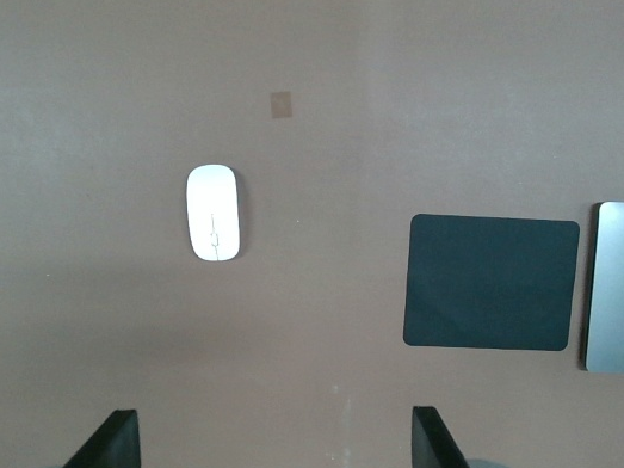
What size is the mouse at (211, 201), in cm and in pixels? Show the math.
Real span ≈ 11.2 cm
Edges: (210, 165), (215, 260)
Span in the image = √((215 - 210)² + (260 - 165)²) = 95 px
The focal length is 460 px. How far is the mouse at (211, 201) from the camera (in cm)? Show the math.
Distance from the camera = focal length · real span / span in the image = 460 · 11.2 / 95 = 54.2 cm
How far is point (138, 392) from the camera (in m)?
0.576
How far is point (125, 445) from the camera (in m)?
0.139
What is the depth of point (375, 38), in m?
0.525
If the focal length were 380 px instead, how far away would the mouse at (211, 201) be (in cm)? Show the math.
Distance from the camera = focal length · real span / span in the image = 380 · 11.2 / 95 = 44.8 cm
